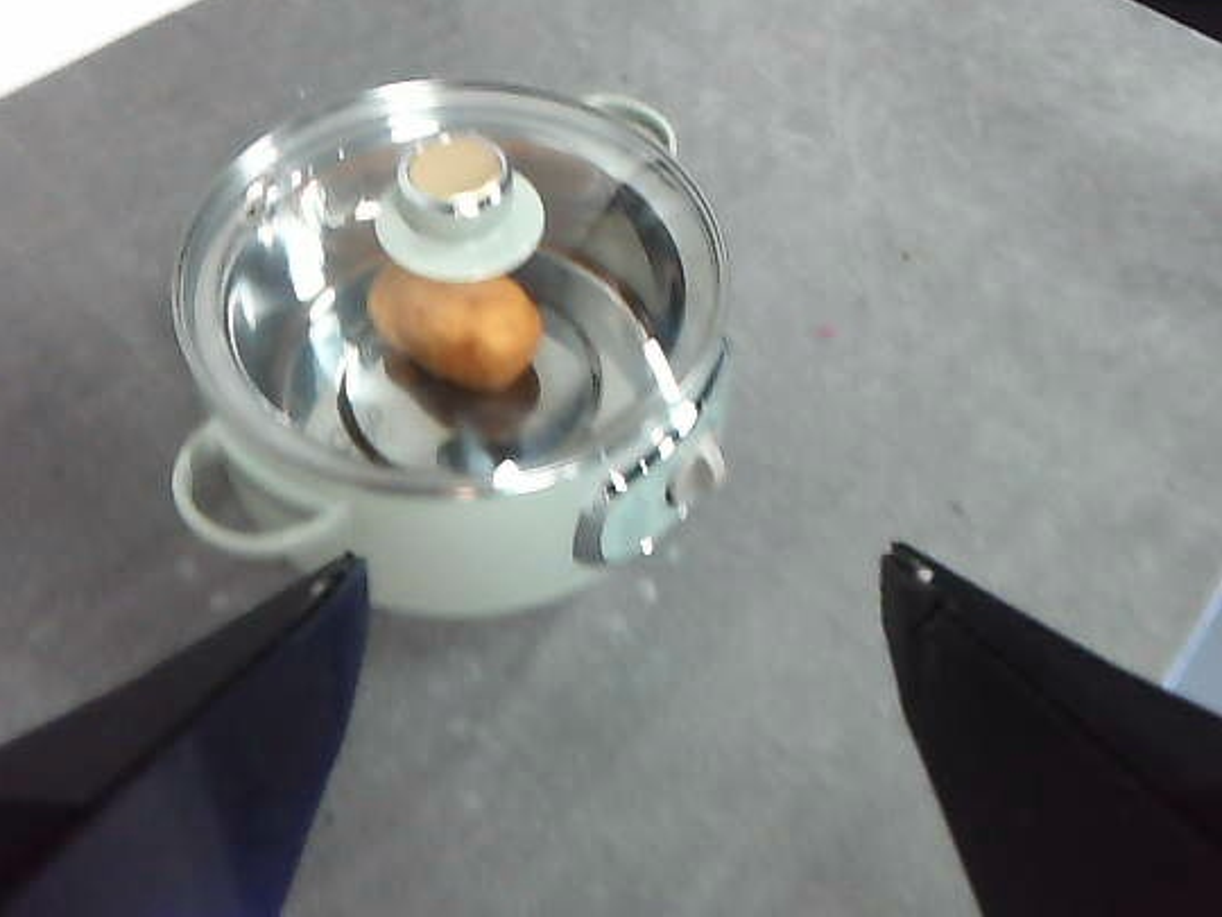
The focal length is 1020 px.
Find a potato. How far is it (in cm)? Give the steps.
Location: (469, 333)
Endpoints: (376, 322), (540, 338)
Size in the image = sqrt((540 - 376)^2 + (338 - 322)^2) = 165 px
Physical size ≈ 8.6 cm
Distance from the camera = focal length * physical size / size in the image = 1020 * 8.6 / 165 = 53.2 cm
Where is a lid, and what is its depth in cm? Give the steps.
Location: (444, 182)
Endpoints: (175, 288), (723, 288)
Size in the image = 723 - 175 = 548 px
Physical size ≈ 23.7 cm
Distance from the camera = focal length * physical size / size in the image = 1020 * 23.7 / 548 = 44.1 cm
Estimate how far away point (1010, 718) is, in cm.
9.8
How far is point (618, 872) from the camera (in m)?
0.442
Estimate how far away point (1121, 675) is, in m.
0.095
